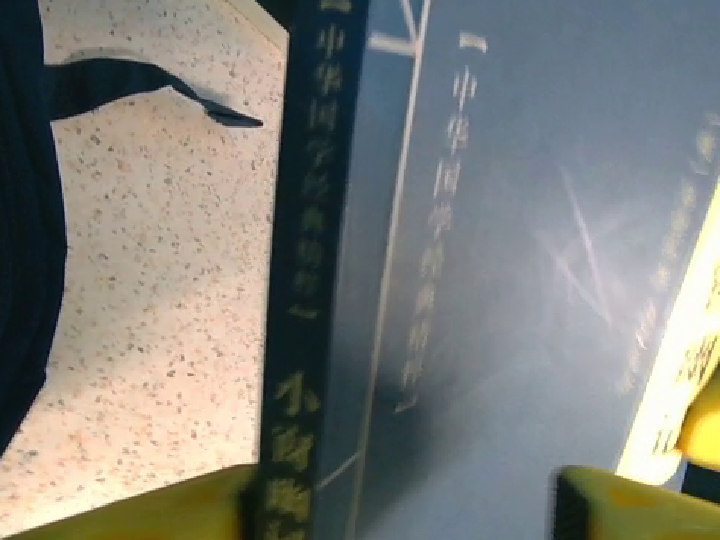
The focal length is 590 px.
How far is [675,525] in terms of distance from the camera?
0.219 ft

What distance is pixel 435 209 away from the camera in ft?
0.23

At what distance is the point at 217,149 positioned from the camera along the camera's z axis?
330 mm

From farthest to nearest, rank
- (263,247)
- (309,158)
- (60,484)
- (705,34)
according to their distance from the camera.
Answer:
1. (263,247)
2. (60,484)
3. (705,34)
4. (309,158)

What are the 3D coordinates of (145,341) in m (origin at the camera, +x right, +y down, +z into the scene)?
(-0.100, 0.033, 0.284)

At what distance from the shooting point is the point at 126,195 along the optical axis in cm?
28.2

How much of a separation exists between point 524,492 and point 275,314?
67 mm

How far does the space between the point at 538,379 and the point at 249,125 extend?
0.28 m

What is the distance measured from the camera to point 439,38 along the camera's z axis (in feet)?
0.21

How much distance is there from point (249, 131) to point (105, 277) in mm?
127

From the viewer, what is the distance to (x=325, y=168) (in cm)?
6.1

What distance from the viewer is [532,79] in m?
0.07

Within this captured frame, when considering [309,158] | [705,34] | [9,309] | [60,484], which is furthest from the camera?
[60,484]

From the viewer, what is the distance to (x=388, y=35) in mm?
59

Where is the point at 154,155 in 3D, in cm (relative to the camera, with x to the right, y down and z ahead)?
(-10.0, -5.5, 29.5)

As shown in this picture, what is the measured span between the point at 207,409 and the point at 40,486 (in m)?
0.09

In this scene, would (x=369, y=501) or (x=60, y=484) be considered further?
(x=60, y=484)

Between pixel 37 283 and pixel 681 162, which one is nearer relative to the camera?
pixel 681 162

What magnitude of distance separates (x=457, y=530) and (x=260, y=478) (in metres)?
0.04

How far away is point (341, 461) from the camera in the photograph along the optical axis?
2.86 inches

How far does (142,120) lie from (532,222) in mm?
253

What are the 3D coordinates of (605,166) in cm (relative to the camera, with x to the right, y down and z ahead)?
(3.8, -1.6, 9.0)
